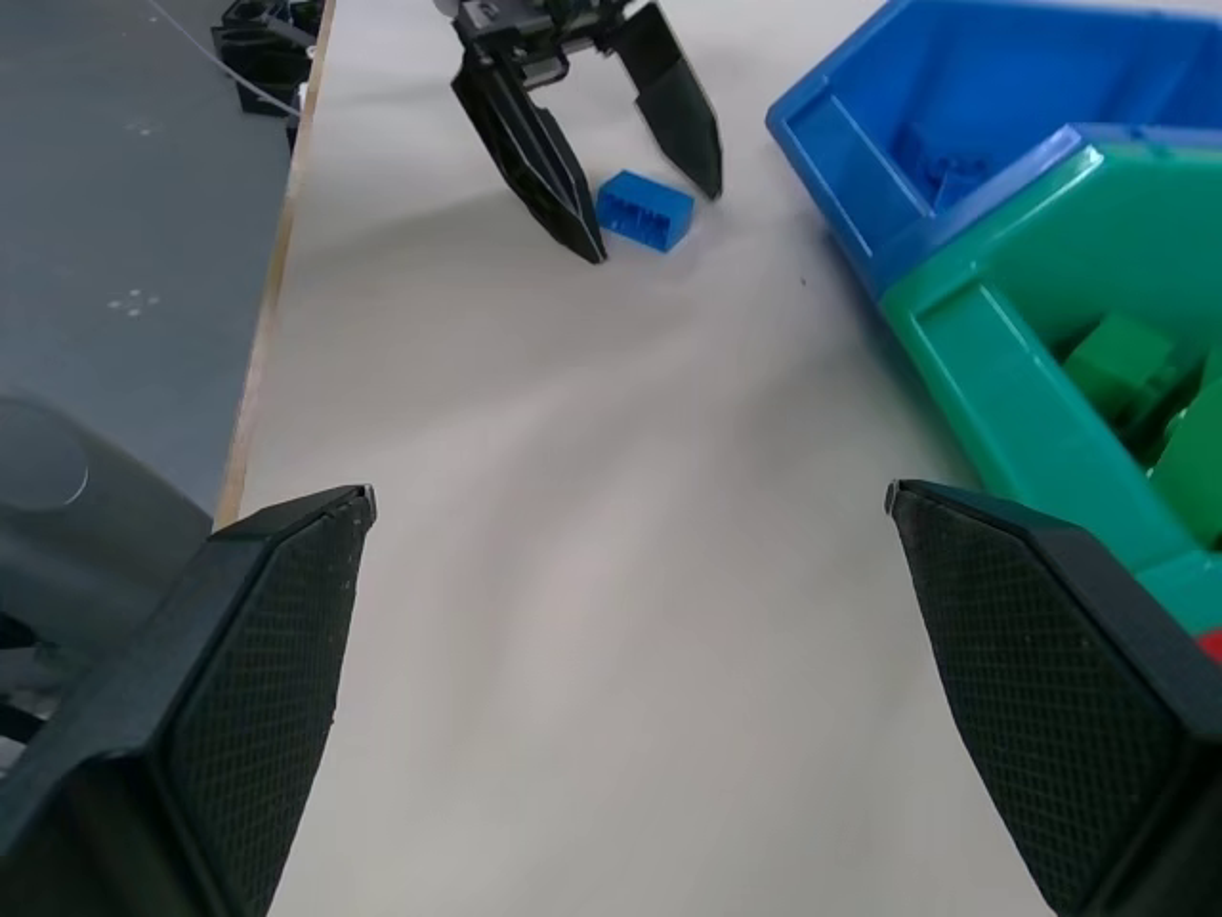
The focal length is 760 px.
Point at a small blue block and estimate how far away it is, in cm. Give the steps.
Pixel: (638, 209)
Edges: (601, 192), (687, 228)
Size in pixels = √((687 - 601)² + (228 - 192)²) = 93 px
Actual size ≈ 3.3 cm
Distance from the camera = focal length · actual size / size in pixels = 760 · 3.3 / 93 = 27.0 cm
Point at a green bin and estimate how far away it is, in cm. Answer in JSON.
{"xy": [1114, 234], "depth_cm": 20.2}
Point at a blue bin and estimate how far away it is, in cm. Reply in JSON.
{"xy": [948, 104], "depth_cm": 29.2}
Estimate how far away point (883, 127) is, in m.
0.29
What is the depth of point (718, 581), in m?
0.18
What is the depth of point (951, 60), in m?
0.28
